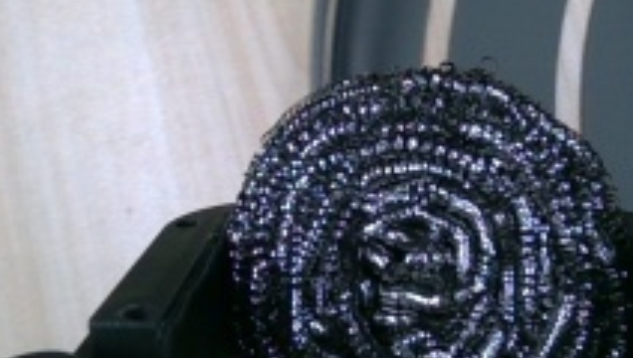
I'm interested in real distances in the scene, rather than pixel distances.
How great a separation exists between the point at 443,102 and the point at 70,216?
161 mm

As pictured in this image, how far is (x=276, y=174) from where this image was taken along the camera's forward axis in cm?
8.6

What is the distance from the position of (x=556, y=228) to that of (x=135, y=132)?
0.158 meters

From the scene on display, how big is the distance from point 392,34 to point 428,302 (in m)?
0.133

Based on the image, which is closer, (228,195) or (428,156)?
(428,156)

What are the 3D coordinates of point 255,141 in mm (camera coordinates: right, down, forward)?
(-19, -11, 205)

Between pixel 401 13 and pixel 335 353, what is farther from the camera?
pixel 401 13

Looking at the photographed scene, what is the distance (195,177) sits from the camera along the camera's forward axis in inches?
8.14

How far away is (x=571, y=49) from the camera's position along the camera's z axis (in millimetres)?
193

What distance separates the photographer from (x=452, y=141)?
81mm

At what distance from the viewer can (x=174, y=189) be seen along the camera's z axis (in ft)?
0.681

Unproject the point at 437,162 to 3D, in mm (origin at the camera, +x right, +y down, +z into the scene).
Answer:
(15, -2, 81)

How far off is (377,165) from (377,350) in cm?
2.3

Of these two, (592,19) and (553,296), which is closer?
(553,296)

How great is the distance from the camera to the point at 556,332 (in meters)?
0.080

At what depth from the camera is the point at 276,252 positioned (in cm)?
8.4

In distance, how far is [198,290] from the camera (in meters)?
0.076

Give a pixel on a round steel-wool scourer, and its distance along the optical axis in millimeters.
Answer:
[428,272], 79 millimeters
